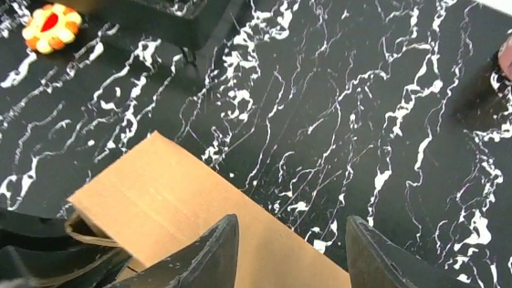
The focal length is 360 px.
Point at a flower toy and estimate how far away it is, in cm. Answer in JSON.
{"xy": [53, 25], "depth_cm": 40.2}
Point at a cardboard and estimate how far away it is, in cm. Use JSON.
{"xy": [175, 208], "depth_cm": 17.7}
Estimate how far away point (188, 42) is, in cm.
39.4
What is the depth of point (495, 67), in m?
0.493
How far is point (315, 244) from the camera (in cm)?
37.2
